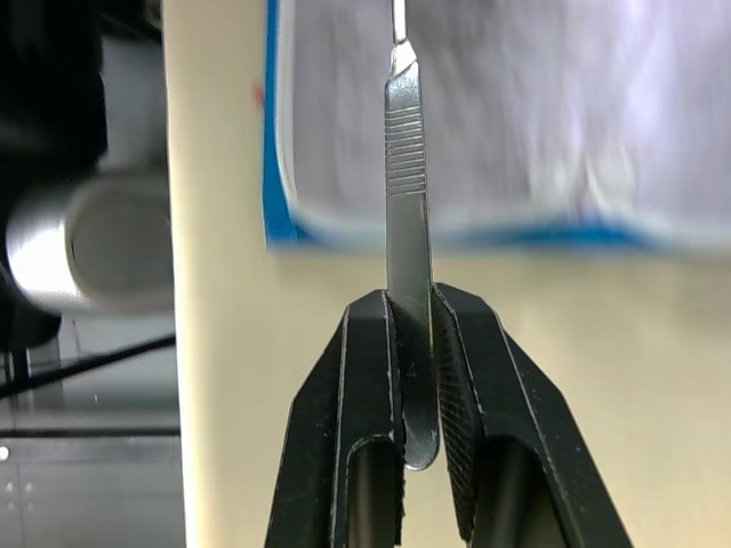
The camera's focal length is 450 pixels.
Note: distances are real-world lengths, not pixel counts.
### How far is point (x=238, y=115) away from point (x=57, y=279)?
Looks like 16.9 centimetres.

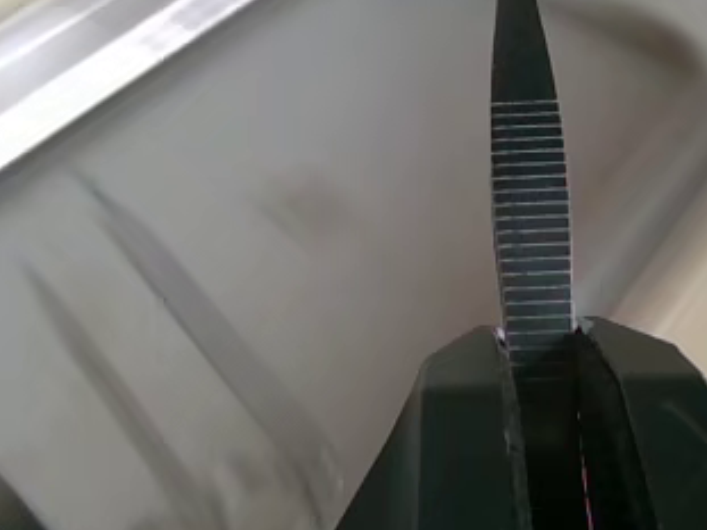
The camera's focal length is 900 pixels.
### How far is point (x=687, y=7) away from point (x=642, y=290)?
Looks like 12.9 centimetres.

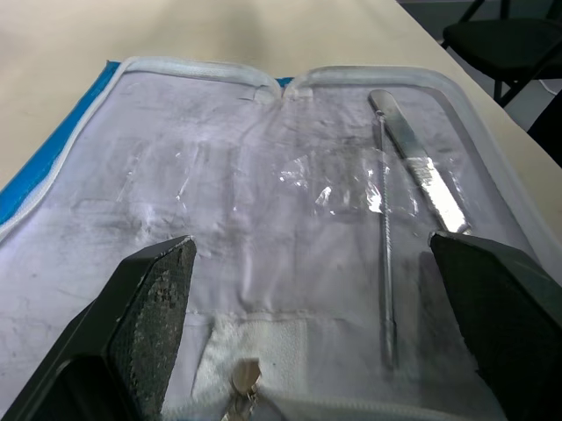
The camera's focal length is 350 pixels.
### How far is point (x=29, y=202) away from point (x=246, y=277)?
Looks like 7.8 centimetres.

